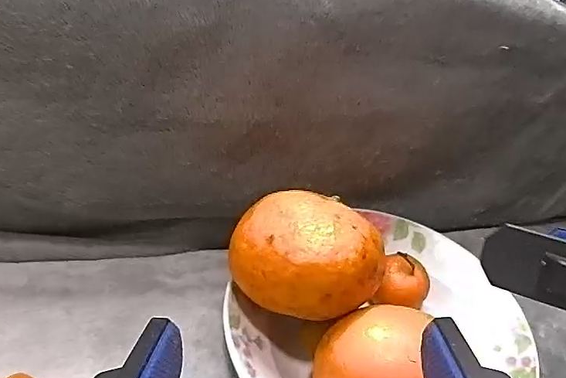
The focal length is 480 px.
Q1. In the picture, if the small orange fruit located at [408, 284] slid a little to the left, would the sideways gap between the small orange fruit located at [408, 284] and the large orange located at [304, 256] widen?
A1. No

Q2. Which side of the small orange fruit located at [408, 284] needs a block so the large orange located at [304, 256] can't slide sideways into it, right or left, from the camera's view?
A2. Left

